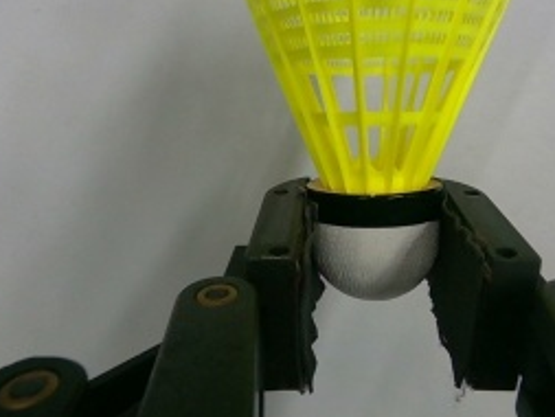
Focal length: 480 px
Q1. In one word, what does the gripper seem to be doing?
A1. Grasping

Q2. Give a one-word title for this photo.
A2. Shuttlecock

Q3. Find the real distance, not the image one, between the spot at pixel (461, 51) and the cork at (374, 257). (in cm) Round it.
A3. 4 cm.

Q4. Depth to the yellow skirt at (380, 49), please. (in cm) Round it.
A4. 8 cm.

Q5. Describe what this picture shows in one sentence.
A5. A dark two-jawed gripper holds a yellow shuttlecock by its white rounded base in front of a plain grey background.

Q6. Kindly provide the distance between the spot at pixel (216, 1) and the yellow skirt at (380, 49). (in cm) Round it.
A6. 10 cm.

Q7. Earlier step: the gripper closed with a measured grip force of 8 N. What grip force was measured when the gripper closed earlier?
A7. 8 N

